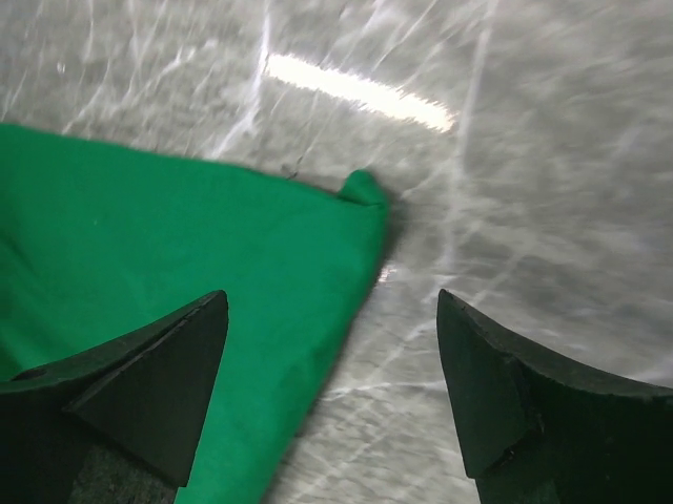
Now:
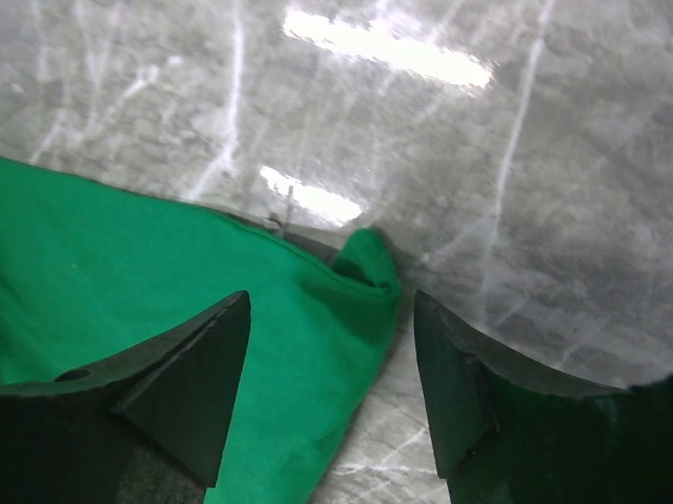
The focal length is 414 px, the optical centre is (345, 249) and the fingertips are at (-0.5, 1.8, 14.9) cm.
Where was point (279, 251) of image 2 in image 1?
[288, 195]
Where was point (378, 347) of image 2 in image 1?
[368, 266]
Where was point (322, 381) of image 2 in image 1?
[321, 300]
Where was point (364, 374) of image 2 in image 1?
[358, 291]
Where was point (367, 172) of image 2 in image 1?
[362, 128]
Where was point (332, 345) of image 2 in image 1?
[331, 268]
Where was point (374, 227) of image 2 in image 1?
[368, 169]
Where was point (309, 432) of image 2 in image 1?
[309, 343]
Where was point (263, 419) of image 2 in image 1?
[267, 341]
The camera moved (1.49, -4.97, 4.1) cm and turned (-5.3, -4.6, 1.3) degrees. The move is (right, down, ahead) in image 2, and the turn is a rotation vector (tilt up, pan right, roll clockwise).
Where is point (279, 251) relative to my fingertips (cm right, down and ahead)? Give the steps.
In image 1: (288, 195)
Lens distortion: small
Corrected for the turn = (288, 195) rotated by (5.3, 4.6, -1.3) degrees = (319, 157)
Disparity in y = 157 - 251 = -94 px
Pixels from centre = 157 - 249 = -92 px
Depth = (focal length * move down - pixels from centre * move ahead) / disparity = (414 * (-4.97) - (-92) * 4.1) / (-94) = (-2057.58 - (-377.2)) / (-94) = -1680.38 / (-94) = 17.9 cm
Right of the camera = (x - centre x) * depth / focal length = (279 - 345) * 17.9 / 414 = -2.9 cm
Down from the camera = (y - centre y) * depth / focal length = (251 - 249) * 17.9 / 414 = 0.1 cm
Offset = (right, down, depth) - fingertips = (-2.9, 0.1, 17.9) - (-0.5, 1.8, 14.9) = (-2.4, -1.7, 3.0) cm
If I closed now, would that point be between the fingertips? no
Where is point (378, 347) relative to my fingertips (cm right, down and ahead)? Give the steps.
In image 1: (368, 266)
Lens distortion: small
Corrected for the turn = (368, 266) rotated by (5.3, 4.6, -1.3) degrees = (402, 227)
Disparity in y = 227 - 347 = -120 px
Pixels from centre = 227 - 249 = -22 px
Depth = (focal length * move down - pixels from centre * move ahead) / disparity = (414 * (-4.97) - (-22) * 4.1) / (-120) = (-2057.58 - (-90.2)) / (-120) = -1967.38 / (-120) = 16.4 cm
Right of the camera = (x - centre x) * depth / focal length = (378 - 345) * 16.4 / 414 = 1.3 cm
Down from the camera = (y - centre y) * depth / focal length = (347 - 249) * 16.4 / 414 = 3.9 cm
Offset = (right, down, depth) - fingertips = (1.3, 3.9, 16.4) - (-0.5, 1.8, 14.9) = (1.8, 2.1, 1.5) cm
If I closed now, would that point be between the fingertips? no
